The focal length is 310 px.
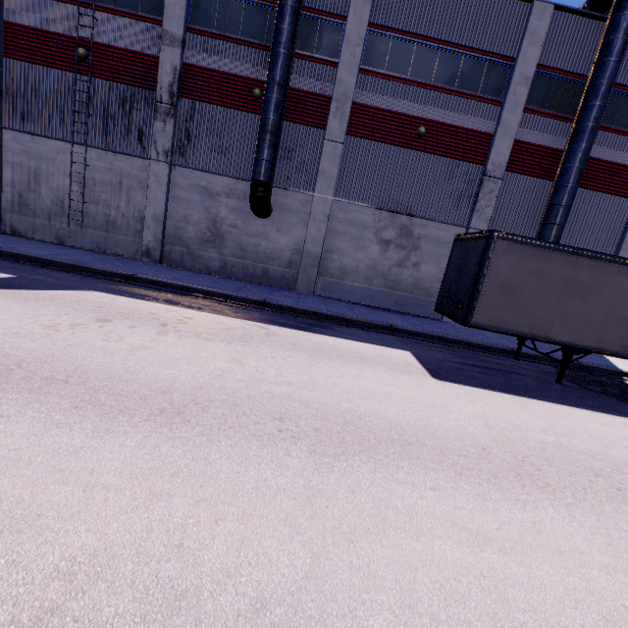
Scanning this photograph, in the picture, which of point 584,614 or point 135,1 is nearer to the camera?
point 584,614

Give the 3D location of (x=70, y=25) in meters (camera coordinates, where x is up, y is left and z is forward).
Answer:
(12.99, 10.96, 14.12)

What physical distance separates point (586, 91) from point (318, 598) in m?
20.1

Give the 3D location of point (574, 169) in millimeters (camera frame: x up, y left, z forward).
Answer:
(6374, -11473, 13828)

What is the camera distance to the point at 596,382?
1106cm

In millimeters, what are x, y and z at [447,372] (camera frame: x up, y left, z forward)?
(-1602, -3676, 8617)

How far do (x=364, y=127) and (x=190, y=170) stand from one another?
342 inches

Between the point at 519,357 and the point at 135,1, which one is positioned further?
the point at 135,1

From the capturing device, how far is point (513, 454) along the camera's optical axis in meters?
4.96

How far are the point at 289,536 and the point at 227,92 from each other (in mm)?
17608

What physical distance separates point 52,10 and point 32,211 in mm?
8904

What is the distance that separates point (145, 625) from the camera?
6.47ft

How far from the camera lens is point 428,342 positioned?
38.8 feet

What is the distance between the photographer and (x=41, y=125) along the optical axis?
48.9ft

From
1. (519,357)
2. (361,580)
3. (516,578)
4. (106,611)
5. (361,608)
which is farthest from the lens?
(519,357)

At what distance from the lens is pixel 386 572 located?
263cm

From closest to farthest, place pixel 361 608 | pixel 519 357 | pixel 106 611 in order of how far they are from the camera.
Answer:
pixel 106 611, pixel 361 608, pixel 519 357

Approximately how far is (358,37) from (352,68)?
124 cm

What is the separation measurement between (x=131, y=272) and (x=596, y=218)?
72.6 ft

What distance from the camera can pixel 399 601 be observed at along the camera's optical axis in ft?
7.96

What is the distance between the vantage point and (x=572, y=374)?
11539 millimetres

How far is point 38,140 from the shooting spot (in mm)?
15031

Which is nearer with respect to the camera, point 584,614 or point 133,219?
point 584,614
